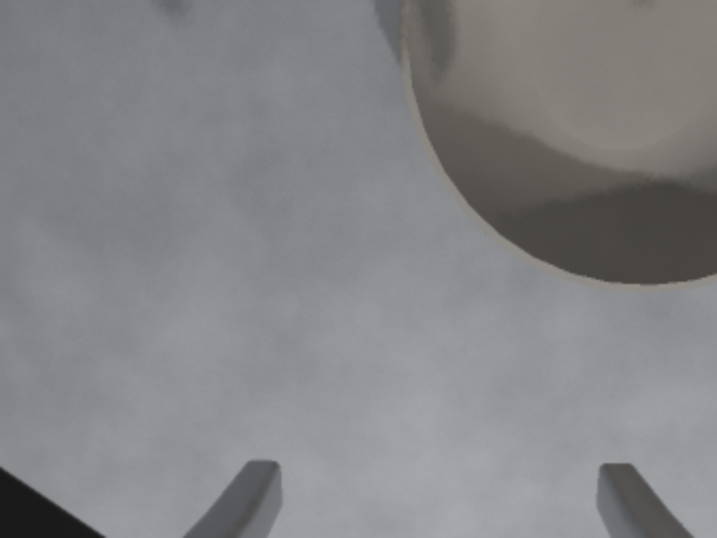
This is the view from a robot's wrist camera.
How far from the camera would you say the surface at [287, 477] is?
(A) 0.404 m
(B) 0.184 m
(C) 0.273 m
(C) 0.273 m
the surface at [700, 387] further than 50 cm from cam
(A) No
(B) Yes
(A) No
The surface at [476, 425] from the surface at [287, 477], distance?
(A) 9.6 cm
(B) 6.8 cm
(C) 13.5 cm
(A) 9.6 cm
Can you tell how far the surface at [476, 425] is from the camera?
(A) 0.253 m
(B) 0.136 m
(A) 0.253 m
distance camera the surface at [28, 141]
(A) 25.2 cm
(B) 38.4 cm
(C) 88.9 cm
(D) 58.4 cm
(A) 25.2 cm
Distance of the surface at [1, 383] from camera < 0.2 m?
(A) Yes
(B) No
(B) No
